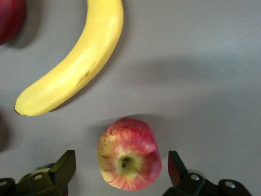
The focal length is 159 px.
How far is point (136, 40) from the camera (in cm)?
19.4
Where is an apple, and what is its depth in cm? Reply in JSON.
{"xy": [128, 154], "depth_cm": 15.1}
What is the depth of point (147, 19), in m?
0.190
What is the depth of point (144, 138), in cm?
15.6
